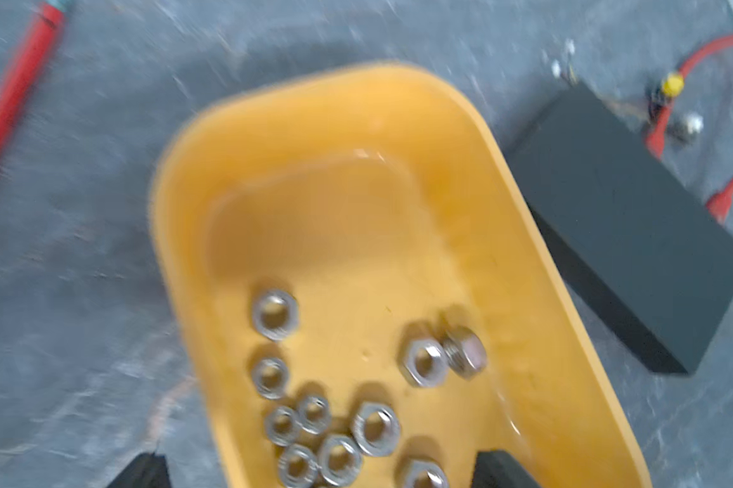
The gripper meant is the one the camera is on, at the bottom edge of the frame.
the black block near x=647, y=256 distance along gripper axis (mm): 170
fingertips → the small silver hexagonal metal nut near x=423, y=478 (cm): 15.8
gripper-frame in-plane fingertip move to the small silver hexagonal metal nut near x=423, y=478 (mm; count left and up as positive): [-59, -119]
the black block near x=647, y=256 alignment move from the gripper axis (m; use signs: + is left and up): [-0.209, -0.040]
